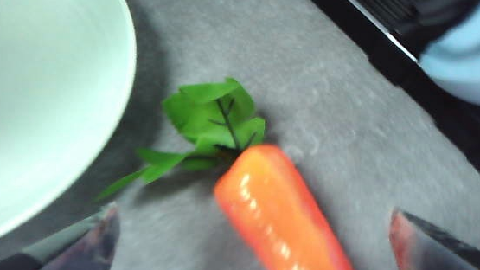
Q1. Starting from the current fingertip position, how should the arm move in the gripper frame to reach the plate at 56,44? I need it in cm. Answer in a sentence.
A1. Shift 11.6 centimeters left, 4.3 centimeters up and 11.8 centimeters forward.

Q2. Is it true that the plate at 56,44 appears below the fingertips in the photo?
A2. No.

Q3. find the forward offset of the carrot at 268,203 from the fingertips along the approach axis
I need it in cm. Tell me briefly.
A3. Estimated 3.3 centimeters.

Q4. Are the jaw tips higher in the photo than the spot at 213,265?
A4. Yes.

